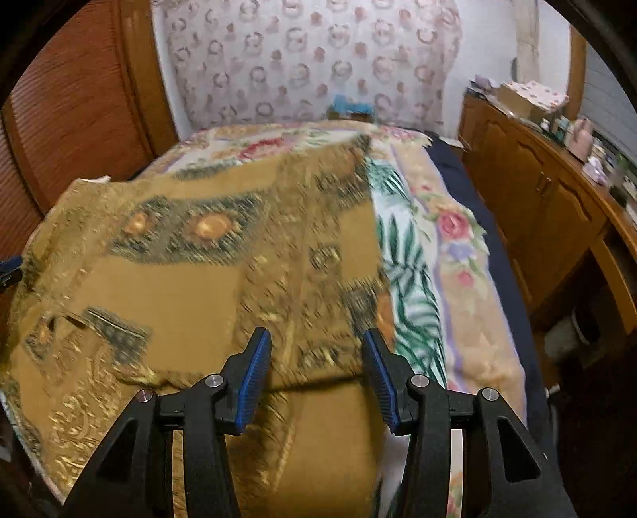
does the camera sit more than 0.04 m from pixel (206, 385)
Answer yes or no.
yes

